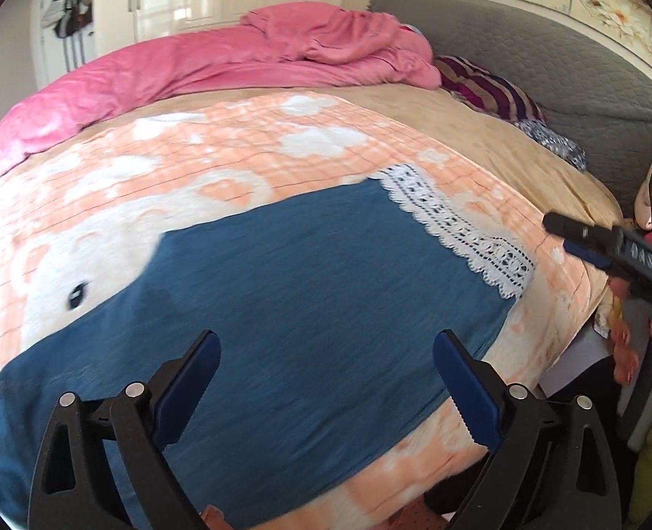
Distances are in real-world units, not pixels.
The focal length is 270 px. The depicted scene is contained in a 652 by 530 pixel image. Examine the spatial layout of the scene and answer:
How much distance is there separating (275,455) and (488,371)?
0.123 m

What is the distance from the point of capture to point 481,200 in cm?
32.9

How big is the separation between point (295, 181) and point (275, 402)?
0.799ft

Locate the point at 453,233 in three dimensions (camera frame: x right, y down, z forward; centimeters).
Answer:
(12.6, -3.0, 24.9)

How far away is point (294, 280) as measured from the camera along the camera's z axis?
0.205 meters

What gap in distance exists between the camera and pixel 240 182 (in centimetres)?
30.0

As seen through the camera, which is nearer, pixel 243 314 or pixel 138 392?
pixel 138 392

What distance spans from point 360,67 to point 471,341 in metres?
0.812

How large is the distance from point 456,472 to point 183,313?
0.230 meters

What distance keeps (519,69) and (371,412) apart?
1.407 m

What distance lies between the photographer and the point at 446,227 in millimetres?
254

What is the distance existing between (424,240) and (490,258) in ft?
0.215

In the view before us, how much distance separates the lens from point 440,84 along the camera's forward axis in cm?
86.2

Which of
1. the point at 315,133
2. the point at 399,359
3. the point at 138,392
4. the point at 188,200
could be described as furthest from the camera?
the point at 315,133

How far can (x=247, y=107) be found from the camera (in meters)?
0.453

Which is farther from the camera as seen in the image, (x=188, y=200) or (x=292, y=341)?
(x=188, y=200)

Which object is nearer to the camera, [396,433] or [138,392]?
[138,392]

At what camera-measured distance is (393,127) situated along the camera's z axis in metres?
0.460

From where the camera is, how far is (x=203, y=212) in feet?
0.870

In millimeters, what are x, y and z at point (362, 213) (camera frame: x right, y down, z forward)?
(35, -50, 260)

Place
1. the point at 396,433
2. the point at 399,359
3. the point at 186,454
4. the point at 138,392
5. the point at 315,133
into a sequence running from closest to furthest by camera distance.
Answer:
the point at 138,392
the point at 186,454
the point at 396,433
the point at 399,359
the point at 315,133

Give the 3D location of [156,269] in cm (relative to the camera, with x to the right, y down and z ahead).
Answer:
(-13.6, 0.4, 19.1)

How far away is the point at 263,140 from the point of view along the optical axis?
0.372 meters
